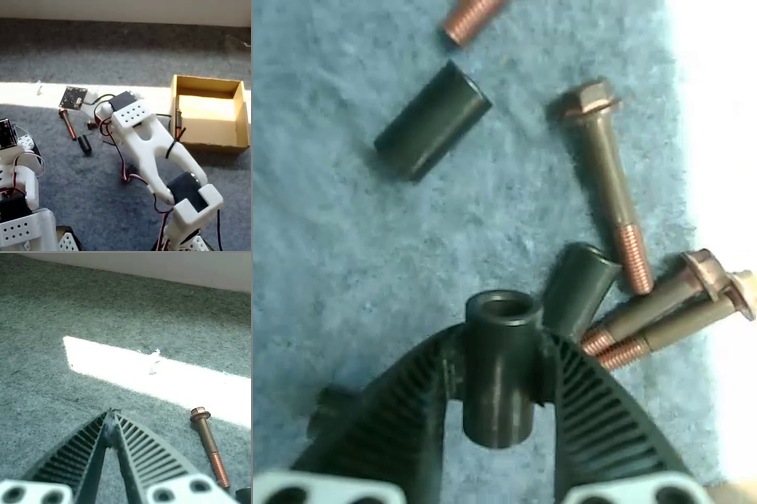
The empty black sleeve at x=498, y=403 has a depth from the camera of 115 millimetres.
Measured from the camera, pixel x=732, y=217 is 169 millimetres away.
Comparing how far pixel x=481, y=475 and pixel x=627, y=151 are from the camera, the nearer is pixel x=627, y=151.
Pixel x=656, y=86 appears at a camera distance of 153 millimetres.
Looking through the camera, pixel x=730, y=272 is about 175 millimetres away.
The empty black sleeve at x=498, y=403 lies at a distance from pixel x=656, y=86 of about 111 millimetres.
